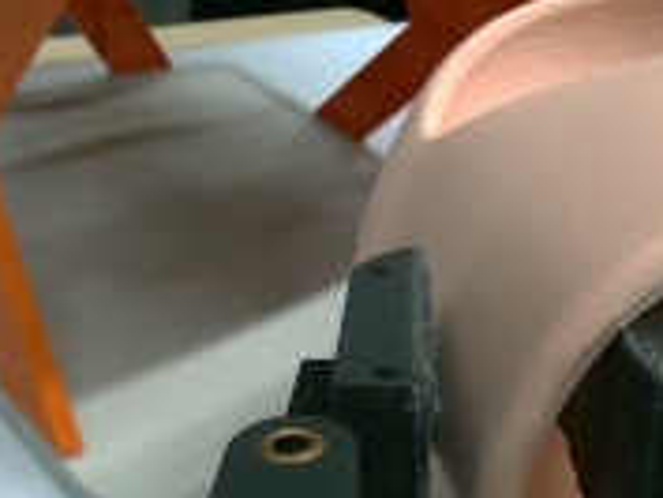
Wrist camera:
1. Depth difference? the surface at (185,323) vs. the surface at (597,357). Measure in mm. Digits only.
226
2. Determine whether the surface at (619,121) is positioned at a distance of less than 54 millimetres from the camera.
no
3. Where along the depth axis is the surface at (567,316), counting from the camera? Measure in mm. Digits only.
77
4. How far from the camera would you say the surface at (376,361) is? Measure in mm. Digits only.
76
5. Which is closer to the camera if you compare the surface at (372,297) and the surface at (140,282)?
surface at (372,297)
6. Judging from the image, how far is the surface at (376,361) from the surface at (372,297)? Measure in mm. Digits only.
14
